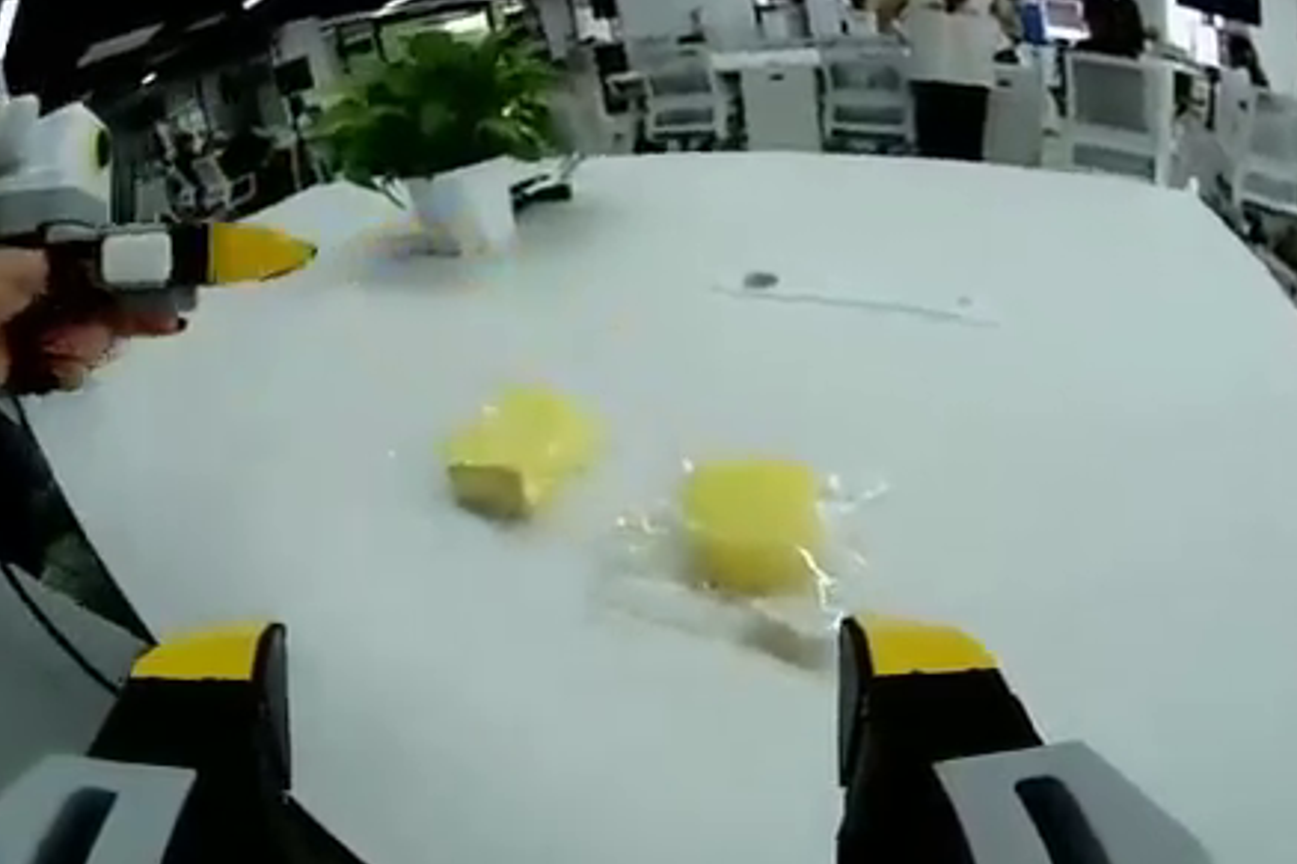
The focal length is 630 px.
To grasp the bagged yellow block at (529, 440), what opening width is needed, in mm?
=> About 101 mm.
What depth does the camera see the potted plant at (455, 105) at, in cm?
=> Approximately 77.0 cm.
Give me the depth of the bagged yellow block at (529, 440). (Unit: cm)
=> Looks like 39.9 cm.
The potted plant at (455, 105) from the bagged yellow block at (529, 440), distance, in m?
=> Looks like 0.546 m.
